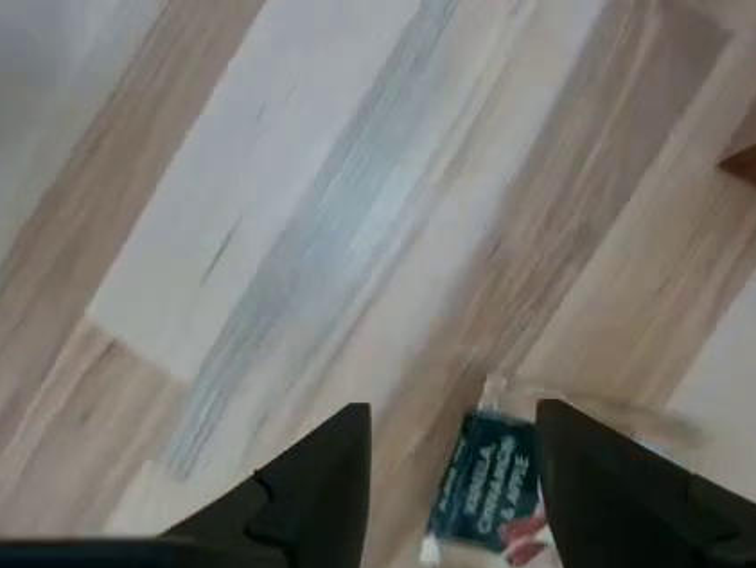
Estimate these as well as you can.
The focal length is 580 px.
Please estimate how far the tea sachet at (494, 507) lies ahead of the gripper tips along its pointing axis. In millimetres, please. ~54 mm.
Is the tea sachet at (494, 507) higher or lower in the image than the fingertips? Lower.
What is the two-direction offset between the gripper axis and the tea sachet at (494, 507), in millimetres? 18 mm to the right, then 58 mm down.
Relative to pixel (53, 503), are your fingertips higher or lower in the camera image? Higher.
